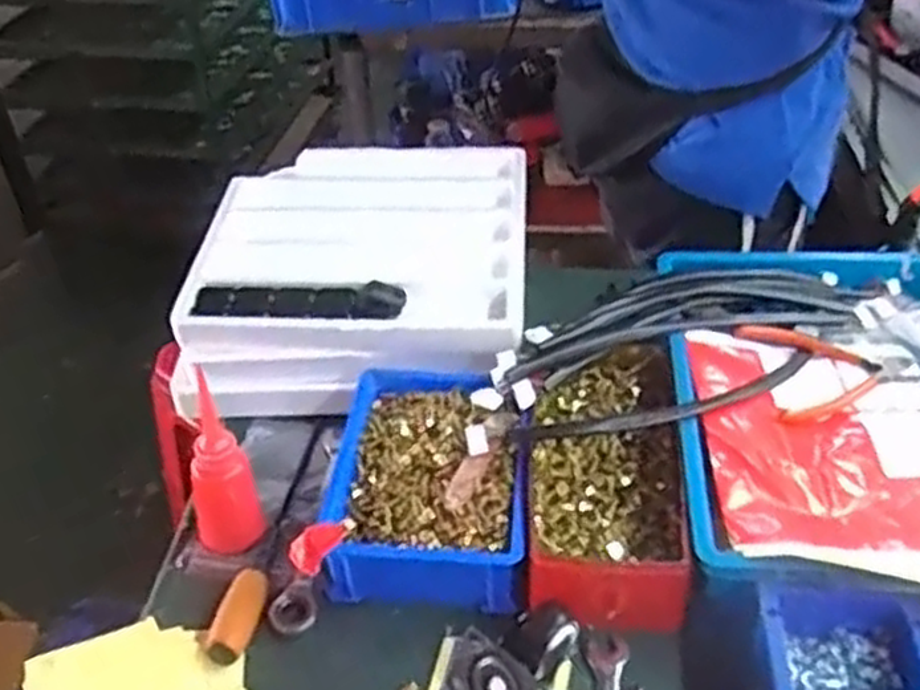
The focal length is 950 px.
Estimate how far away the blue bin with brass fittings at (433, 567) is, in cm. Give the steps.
Opposite edges: (421, 371), (421, 602)
Physical size ≈ 18.1 cm
Apparent size = 602 - 371 = 231 px
Depth = focal length * physical size / apparent size = 950 * 18.1 / 231 = 74.4 cm
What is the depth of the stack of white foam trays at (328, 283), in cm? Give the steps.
Opposite edges: (170, 311), (524, 309)
Physical size ≈ 34.8 cm
Apparent size = sqrt((524 - 170)^2 + (311 - 309)^2) = 354 px
Depth = focal length * physical size / apparent size = 950 * 34.8 / 354 = 93.4 cm
